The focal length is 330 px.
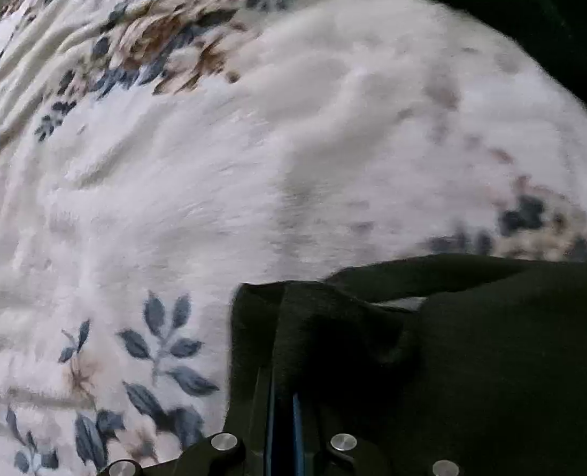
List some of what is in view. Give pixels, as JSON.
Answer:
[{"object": "black garment", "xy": [499, 383]}]

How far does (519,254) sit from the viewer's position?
0.463 feet

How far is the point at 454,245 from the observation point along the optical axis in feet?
0.486

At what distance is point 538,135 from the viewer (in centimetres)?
15.4

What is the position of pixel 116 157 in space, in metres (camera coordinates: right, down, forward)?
(-0.122, -0.061, 0.203)

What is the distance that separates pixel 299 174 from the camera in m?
0.170

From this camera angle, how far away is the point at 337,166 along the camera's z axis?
6.64 inches

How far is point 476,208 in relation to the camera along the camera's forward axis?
15.1cm

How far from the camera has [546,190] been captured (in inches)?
5.74

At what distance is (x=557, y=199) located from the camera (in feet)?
0.469
